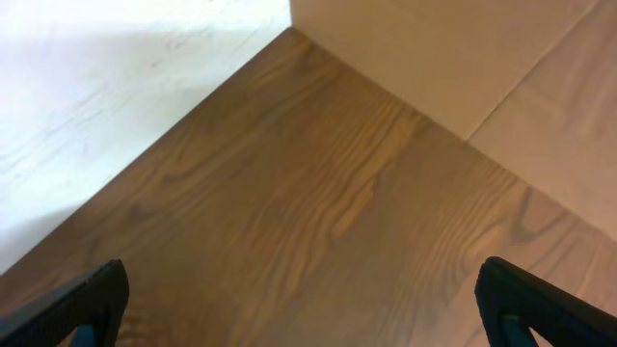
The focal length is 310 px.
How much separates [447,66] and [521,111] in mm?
114

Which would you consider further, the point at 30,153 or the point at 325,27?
the point at 325,27

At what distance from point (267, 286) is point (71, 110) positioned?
35.6cm

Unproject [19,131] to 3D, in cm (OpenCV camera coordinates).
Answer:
(-34.0, -4.8, 36.9)

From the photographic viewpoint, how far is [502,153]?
1.621 ft

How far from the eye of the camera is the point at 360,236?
48.3 cm

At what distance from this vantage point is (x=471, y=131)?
19.89 inches

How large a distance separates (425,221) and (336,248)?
146 millimetres

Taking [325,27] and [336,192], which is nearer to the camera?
[336,192]

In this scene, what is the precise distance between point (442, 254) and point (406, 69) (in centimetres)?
29.6

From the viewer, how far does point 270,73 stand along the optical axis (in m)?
0.600

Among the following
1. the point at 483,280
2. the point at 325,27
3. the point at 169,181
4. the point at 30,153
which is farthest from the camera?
the point at 325,27

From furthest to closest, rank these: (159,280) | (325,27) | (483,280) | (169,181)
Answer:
(325,27), (169,181), (159,280), (483,280)

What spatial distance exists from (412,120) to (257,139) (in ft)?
0.899

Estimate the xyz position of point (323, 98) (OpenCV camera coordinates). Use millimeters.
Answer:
(33, -135, 576)

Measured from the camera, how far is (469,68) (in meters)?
0.425

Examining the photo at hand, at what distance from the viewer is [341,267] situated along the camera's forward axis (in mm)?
467

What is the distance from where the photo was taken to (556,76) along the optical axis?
353mm

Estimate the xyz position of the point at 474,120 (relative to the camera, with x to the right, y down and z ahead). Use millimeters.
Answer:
(263, -80, 485)

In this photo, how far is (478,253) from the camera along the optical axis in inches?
18.40

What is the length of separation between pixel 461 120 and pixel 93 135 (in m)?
0.565

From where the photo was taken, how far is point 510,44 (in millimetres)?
363

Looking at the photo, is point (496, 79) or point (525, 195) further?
point (525, 195)
